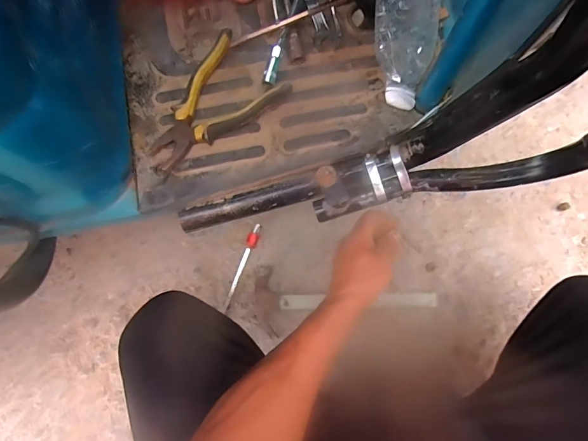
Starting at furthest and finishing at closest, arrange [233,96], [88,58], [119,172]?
[233,96] > [119,172] > [88,58]

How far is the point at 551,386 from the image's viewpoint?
455mm

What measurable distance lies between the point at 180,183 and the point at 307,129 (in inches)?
6.96

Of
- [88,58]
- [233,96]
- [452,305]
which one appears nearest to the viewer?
[88,58]

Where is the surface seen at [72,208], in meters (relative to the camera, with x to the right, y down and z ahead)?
(-0.271, -0.015, 0.486)

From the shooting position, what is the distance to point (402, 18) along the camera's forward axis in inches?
20.47

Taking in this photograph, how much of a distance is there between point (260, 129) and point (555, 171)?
343mm

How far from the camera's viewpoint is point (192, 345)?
0.464m

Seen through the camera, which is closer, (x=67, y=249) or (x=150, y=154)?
(x=150, y=154)

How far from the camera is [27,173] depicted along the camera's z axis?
1.351 feet

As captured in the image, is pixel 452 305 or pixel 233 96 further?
pixel 452 305

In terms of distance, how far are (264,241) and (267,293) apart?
103mm

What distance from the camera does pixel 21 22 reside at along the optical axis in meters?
0.319

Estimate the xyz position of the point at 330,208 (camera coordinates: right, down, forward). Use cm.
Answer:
(4.7, -1.5, 51.4)

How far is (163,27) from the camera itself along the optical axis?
0.546 m

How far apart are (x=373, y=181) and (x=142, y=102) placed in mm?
321

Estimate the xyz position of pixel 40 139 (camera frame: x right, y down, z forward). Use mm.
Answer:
(-247, -79, 387)

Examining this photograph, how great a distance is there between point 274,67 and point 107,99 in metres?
0.204

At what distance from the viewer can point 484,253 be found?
77.7 centimetres

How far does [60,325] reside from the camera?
75.6 centimetres

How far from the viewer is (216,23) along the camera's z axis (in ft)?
1.791

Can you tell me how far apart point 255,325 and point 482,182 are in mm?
472

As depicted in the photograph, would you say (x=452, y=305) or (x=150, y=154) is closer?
(x=150, y=154)
